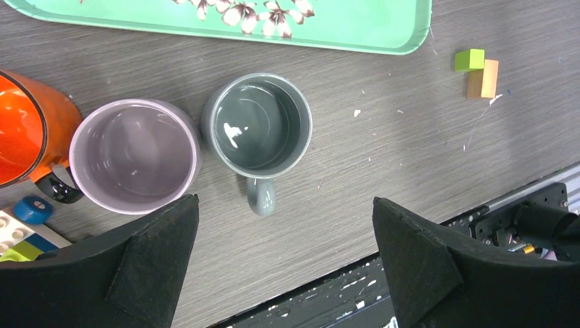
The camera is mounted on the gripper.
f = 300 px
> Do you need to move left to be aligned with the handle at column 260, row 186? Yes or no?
Yes.
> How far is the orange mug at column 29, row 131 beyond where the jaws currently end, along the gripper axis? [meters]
Approx. 0.12m.
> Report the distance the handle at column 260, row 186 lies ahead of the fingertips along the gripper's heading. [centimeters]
8cm in the pointing direction.
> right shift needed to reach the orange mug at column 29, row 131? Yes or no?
No.
